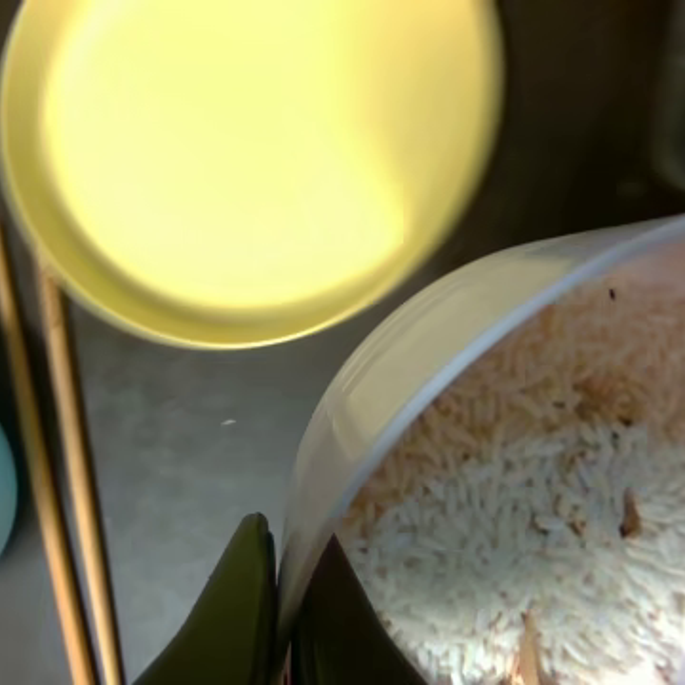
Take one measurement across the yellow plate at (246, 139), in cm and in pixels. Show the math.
Real size ~ 17.9 cm
Edge pixels: (0, 174), (478, 174)
Apparent size = 478 - 0 = 478 px
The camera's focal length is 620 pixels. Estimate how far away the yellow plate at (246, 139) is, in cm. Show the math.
Depth = focal length * real size / apparent size = 620 * 17.9 / 478 = 23.2 cm
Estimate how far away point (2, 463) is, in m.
0.247
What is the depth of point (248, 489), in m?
0.242
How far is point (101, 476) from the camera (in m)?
0.254
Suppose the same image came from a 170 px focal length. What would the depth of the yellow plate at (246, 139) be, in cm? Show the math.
Depth = focal length * real size / apparent size = 170 * 17.9 / 478 = 6.4 cm
